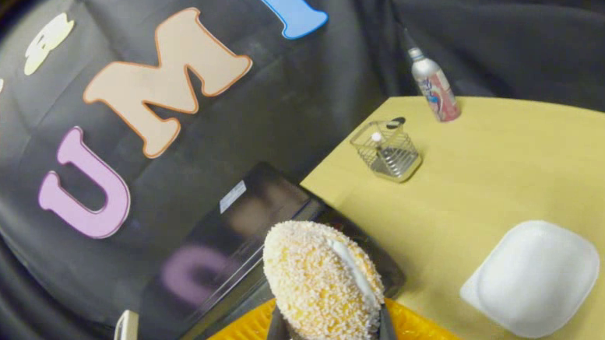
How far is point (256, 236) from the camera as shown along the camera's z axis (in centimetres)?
21.0

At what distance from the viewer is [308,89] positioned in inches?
26.21

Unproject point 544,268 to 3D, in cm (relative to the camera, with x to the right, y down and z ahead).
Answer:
(25.1, 10.8, 15.5)

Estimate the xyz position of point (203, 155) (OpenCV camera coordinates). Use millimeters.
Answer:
(-248, -46, 608)

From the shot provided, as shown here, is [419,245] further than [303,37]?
No

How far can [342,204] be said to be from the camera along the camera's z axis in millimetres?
495

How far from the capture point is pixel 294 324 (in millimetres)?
101

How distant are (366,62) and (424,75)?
1.045 feet

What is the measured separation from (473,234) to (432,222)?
0.225 ft

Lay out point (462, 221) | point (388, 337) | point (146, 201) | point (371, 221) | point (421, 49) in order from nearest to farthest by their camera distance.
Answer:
point (388, 337), point (462, 221), point (371, 221), point (146, 201), point (421, 49)

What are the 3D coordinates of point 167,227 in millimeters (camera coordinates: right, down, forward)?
(-369, 163, 607)

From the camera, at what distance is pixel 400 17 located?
2.307 ft

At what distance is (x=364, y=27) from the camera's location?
0.668 metres

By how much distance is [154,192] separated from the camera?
0.577 metres

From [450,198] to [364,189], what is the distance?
18.2 centimetres

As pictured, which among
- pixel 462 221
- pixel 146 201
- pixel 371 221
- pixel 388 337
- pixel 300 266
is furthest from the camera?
pixel 146 201

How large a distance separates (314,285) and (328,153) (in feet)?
2.106

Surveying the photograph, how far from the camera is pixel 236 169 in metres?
0.647

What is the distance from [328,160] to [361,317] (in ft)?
1.952

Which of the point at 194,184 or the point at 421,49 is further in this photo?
the point at 421,49

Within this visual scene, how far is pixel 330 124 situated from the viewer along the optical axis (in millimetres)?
713

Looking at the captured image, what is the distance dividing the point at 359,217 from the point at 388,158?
130mm

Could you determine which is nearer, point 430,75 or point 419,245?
point 419,245
